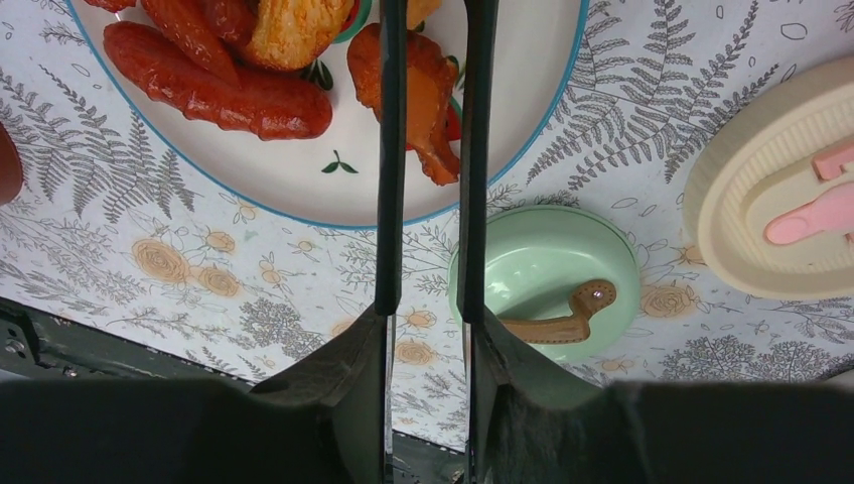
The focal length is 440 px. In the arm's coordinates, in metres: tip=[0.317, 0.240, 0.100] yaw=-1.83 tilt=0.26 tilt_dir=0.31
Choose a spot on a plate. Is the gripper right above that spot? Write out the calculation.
Plate: at (280, 173)
Spot straight below the gripper: (452, 191)
Gap right in the image ≈ -0.091 m
Gap up in the image ≈ -0.001 m
Image right, in the arm's axes = (cos(yaw), sin(yaw)) = (cos(-1.83), sin(-1.83)) = (-0.256, -0.967)
Image up, in the arm's axes = (-sin(yaw), cos(yaw)) = (0.967, -0.256)
Move = gap right × image right + gap up × image up = -0.091 × (-0.256, -0.967) + (-0.001) × (0.967, -0.256) = (0.022, 0.088) m
Goal = tip + move = (0.317, 0.240) + (0.022, 0.088) = (0.339, 0.328) m
Distance to move = √(0.022² + 0.088²) = 0.091 m
Lined up (within 0.02 m)? 0.091 ≥ 0.02, so no
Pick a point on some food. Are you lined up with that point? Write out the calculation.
Food: at (277, 108)
Spot straight below the gripper: (452, 191)
Gap right in the image ≈ -0.072 m
Gap up in the image ≈ 0.042 m
Image right, in the arm's axes = (cos(yaw), sin(yaw)) = (cos(-1.83), sin(-1.83)) = (-0.256, -0.967)
Image up, in the arm's axes = (-sin(yaw), cos(yaw)) = (0.967, -0.256)
Move = gap right × image right + gap up × image up = -0.072 × (-0.256, -0.967) + 0.042 × (0.967, -0.256) = (0.059, 0.059) m
Goal = tip + move = (0.317, 0.240) + (0.059, 0.059) = (0.376, 0.299) m
Distance to move = √(0.059² + 0.059²) = 0.083 m
Lined up (within 0.02 m)? 0.083 ≥ 0.02, so no
